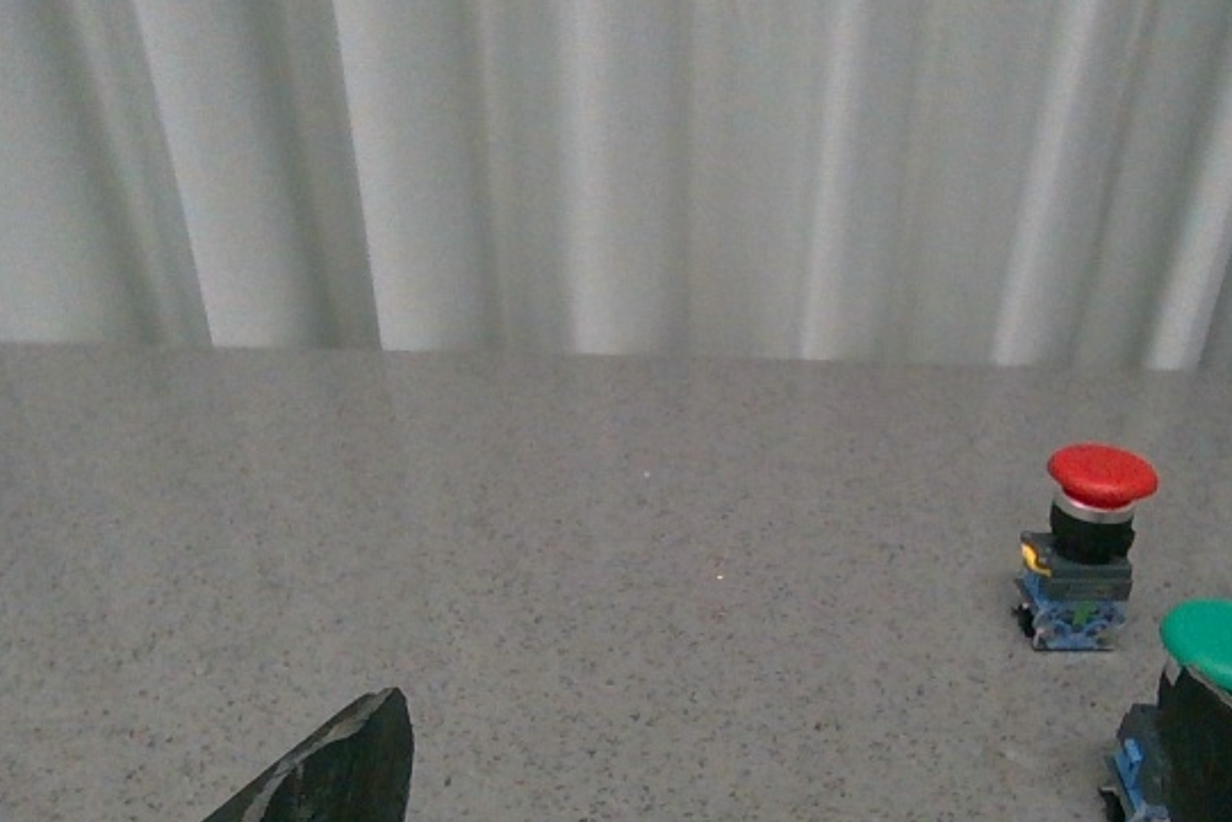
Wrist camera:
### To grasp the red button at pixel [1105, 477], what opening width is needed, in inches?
1.5

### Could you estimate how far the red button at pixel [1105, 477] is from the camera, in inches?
12.9

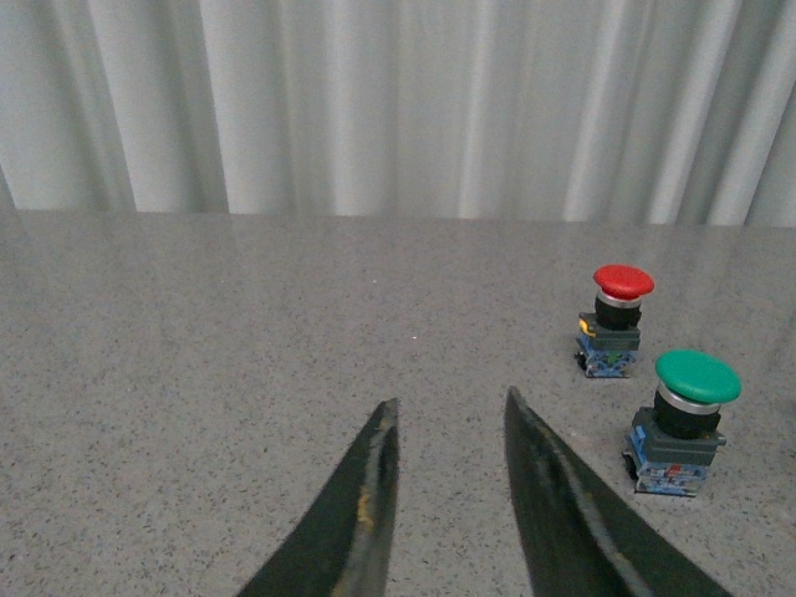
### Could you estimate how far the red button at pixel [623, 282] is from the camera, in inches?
12.9

